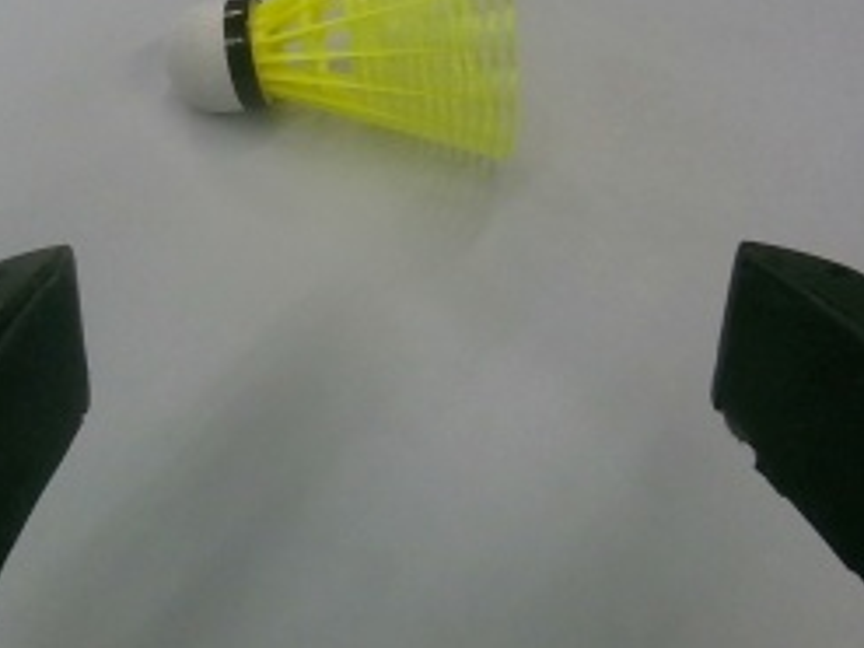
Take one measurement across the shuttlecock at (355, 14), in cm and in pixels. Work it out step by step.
True size ≈ 7.3 cm
Opposite edges: (190, 14), (512, 14)
Size in pixels = 512 - 190 = 322 px
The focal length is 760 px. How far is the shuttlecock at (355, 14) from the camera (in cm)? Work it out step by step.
Distance = focal length * true size / size in pixels = 760 * 7.3 / 322 = 17.2 cm
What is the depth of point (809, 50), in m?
0.229
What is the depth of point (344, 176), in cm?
18.4
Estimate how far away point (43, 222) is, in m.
0.168
